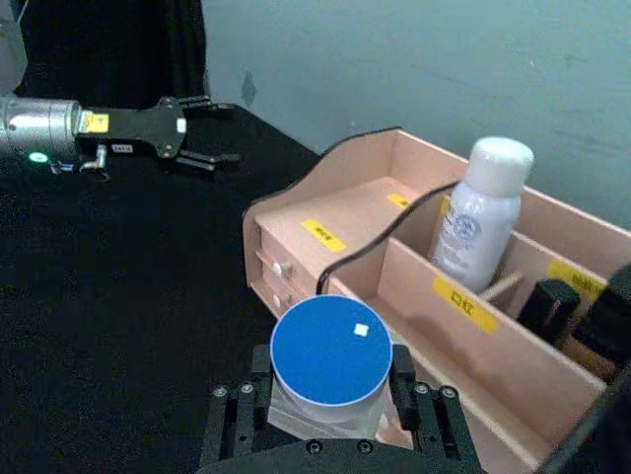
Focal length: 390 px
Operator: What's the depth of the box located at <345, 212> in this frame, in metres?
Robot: 0.369 m
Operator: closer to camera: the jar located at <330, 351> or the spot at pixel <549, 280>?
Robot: The jar located at <330, 351>
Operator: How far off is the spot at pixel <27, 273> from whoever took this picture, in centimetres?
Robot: 39.7 cm
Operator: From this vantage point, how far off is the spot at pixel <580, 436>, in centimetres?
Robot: 18.2 cm
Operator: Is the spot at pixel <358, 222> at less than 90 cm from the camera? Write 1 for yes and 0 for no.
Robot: 1
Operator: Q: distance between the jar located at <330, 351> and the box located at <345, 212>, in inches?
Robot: 9.2 in
